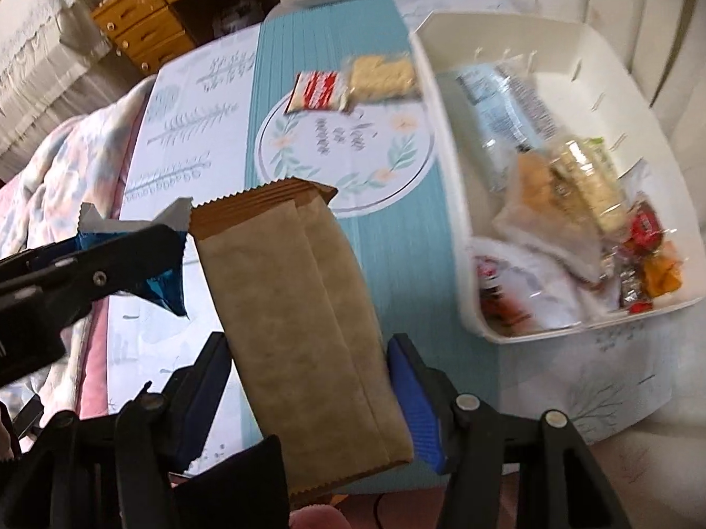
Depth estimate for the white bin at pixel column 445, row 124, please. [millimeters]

197

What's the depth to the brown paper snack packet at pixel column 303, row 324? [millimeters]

108

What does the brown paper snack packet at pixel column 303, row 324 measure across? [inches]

2.0

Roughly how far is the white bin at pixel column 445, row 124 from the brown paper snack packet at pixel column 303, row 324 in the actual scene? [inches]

6.9

